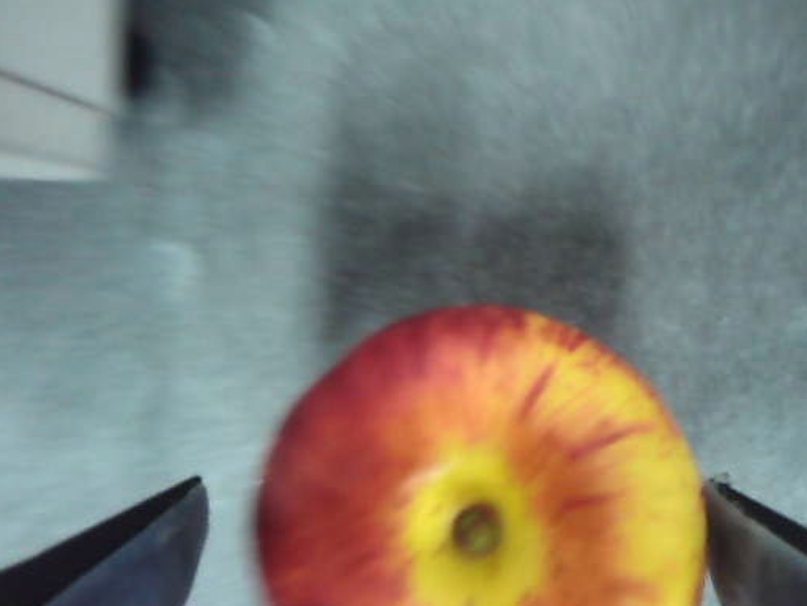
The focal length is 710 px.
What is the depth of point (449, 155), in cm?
15.9
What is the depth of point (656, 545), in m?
0.10
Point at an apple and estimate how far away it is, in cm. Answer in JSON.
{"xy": [481, 535], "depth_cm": 10.8}
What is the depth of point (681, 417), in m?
0.16
